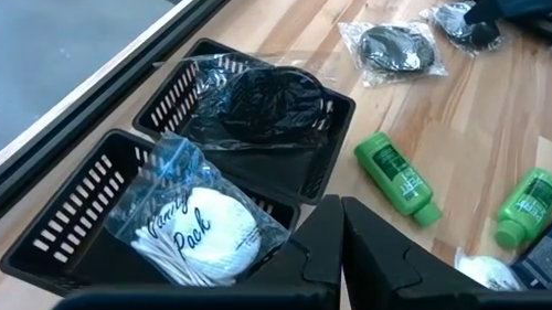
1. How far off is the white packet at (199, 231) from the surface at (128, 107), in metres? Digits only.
0.160
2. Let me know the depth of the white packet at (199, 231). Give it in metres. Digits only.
0.255
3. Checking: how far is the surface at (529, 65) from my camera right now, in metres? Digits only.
0.466
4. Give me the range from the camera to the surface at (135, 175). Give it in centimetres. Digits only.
29.5
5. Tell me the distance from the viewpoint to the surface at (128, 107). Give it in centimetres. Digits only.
34.8
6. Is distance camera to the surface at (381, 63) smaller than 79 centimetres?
Yes.
